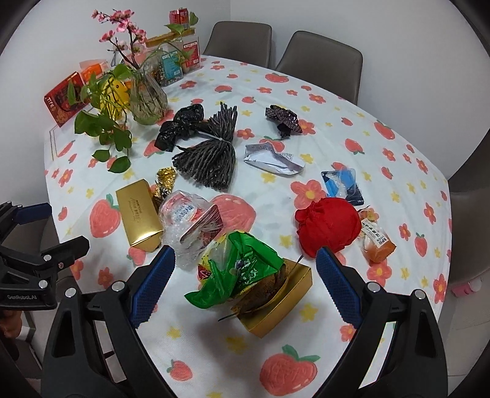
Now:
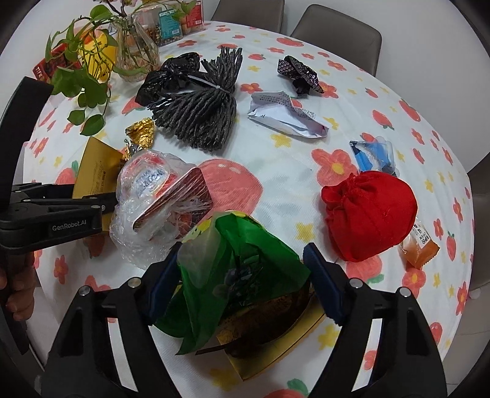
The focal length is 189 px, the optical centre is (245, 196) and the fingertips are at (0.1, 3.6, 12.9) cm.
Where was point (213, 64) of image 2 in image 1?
[215, 119]
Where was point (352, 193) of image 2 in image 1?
[310, 214]
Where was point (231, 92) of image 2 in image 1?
[230, 141]
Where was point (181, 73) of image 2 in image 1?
[191, 125]
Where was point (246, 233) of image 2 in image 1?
[245, 240]
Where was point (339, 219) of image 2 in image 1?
[303, 231]
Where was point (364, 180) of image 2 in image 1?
[319, 205]
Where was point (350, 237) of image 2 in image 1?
[310, 243]
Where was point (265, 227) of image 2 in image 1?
[257, 238]
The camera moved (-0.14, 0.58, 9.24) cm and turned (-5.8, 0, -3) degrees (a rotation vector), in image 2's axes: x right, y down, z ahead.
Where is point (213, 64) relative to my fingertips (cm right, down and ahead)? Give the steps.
Match in image 1: (215, 119)
Lens distortion: too large to triangulate
Depth ≈ 20.4 cm
Right of the camera ≈ -4.2 cm
Down from the camera ≈ -17.7 cm
From the fingertips = (right, down, depth) - fingertips = (-4.2, -17.7, 20.4) - (0.1, 3.6, 12.9) = (-4.3, -21.3, 7.5) cm
Between the fingers? no
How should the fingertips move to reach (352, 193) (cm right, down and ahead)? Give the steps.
Match in image 1: (310, 214)
Lens distortion: too large to triangulate
Depth ≈ 12.2 cm
Right of the camera ≈ 7.8 cm
Down from the camera ≈ -0.2 cm
From the fingertips = (right, down, depth) - fingertips = (7.8, -0.2, 12.2) - (0.1, 3.6, 12.9) = (7.7, -3.8, -0.7) cm
Between the fingers? no
